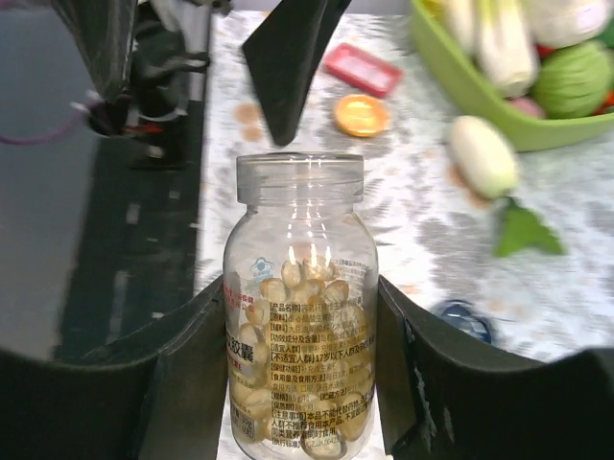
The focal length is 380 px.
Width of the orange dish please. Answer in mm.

80 millimeters

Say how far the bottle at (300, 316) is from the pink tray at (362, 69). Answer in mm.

562 millimeters

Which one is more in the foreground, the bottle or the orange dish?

The bottle

